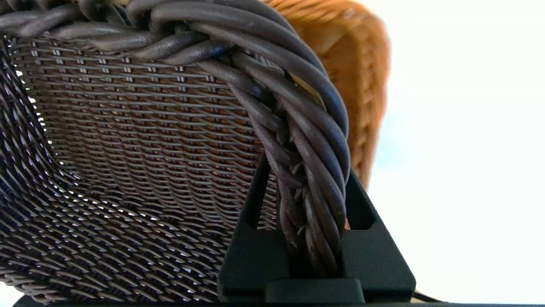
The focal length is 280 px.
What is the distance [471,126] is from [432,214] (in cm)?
13.9

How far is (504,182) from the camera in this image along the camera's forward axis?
0.348m

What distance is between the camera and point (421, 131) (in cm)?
33.5

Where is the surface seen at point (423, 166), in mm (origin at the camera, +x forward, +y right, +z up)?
(357, 237, -5)

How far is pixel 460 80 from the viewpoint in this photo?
29.8 centimetres

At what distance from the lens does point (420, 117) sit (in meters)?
0.326

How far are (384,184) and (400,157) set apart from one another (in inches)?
1.79

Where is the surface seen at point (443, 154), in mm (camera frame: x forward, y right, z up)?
(345, 256, 10)

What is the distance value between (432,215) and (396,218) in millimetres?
53

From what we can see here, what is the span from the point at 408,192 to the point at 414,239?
90 mm

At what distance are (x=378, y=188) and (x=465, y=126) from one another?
0.131m

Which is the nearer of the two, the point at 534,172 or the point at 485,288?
the point at 534,172

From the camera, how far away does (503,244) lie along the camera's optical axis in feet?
1.289

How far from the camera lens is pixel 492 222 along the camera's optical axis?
0.379 meters

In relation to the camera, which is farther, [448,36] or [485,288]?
[485,288]

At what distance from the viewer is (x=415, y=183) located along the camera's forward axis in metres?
0.370

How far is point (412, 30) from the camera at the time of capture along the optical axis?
284 mm

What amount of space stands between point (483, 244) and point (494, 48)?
294 millimetres

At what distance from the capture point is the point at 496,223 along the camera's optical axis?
1.243 ft

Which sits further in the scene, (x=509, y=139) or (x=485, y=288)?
(x=485, y=288)

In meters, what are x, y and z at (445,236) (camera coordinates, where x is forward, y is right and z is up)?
(0.403, 0.305, -0.113)
